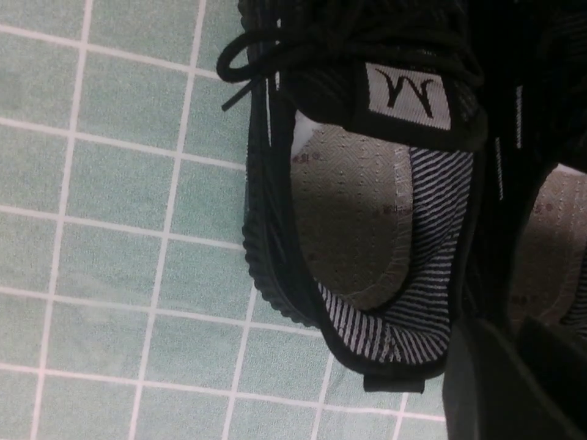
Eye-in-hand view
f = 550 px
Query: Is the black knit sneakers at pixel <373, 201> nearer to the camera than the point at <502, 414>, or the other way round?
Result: point at <502, 414>
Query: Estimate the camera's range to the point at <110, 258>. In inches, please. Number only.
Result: 10.8
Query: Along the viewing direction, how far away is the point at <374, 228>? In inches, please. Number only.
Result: 9.8
